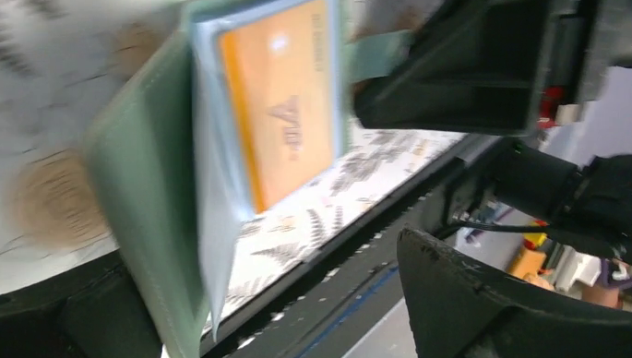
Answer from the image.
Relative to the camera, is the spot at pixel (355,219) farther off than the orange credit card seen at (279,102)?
yes
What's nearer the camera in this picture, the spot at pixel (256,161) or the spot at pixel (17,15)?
the spot at pixel (17,15)
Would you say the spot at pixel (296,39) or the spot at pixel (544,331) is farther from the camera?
the spot at pixel (296,39)
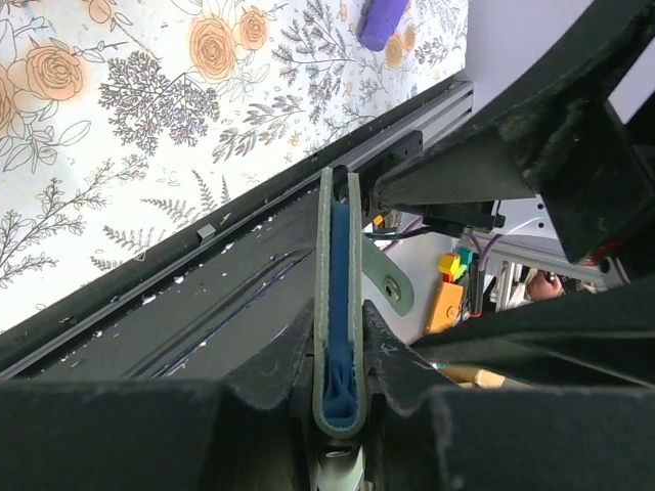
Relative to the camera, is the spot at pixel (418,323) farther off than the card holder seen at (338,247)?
yes
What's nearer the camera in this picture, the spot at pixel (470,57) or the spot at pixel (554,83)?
the spot at pixel (554,83)
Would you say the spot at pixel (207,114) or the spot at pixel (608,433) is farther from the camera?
the spot at pixel (207,114)
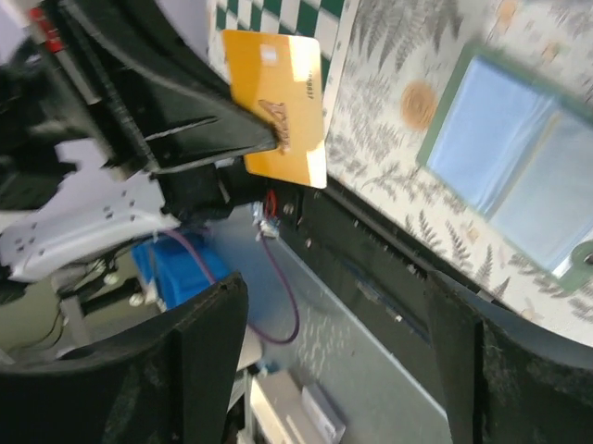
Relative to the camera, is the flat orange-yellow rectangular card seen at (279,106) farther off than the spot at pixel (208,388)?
yes
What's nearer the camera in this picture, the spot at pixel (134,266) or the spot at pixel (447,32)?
the spot at pixel (447,32)
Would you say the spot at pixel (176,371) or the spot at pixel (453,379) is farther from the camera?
the spot at pixel (453,379)
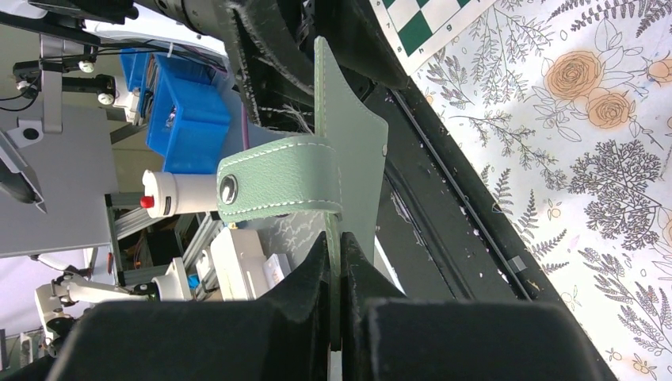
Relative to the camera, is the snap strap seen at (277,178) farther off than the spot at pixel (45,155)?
no
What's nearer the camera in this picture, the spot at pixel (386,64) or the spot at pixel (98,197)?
the spot at pixel (386,64)
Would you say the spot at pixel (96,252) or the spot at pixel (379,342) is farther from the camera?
the spot at pixel (96,252)
